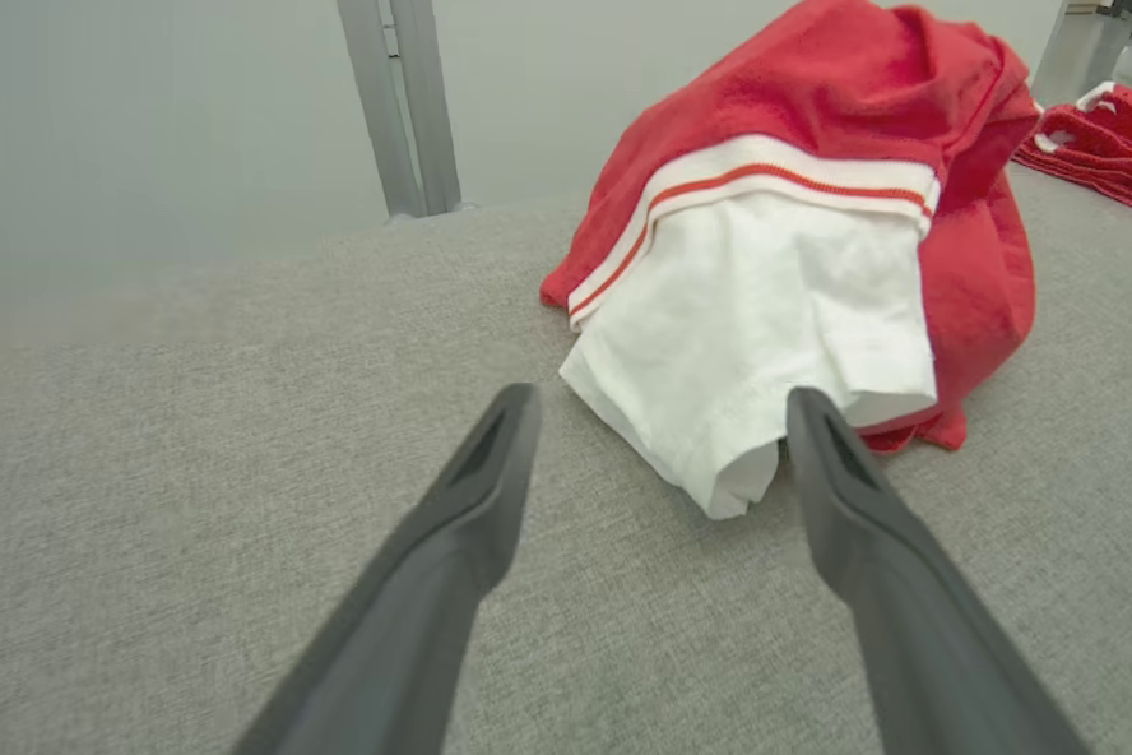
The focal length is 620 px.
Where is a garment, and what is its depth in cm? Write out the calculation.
Position in the image: (810, 227)
Edges: (671, 484), (954, 22)
Size in pixels = sqrt((954 - 671)^2 + (484 - 22)^2) = 542 px
Real size: about 15.1 cm
Depth = focal length * real size / size in pixels = 620 * 15.1 / 542 = 17.3 cm
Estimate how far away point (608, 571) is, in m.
0.177
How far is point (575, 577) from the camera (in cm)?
17.5
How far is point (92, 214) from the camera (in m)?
0.519
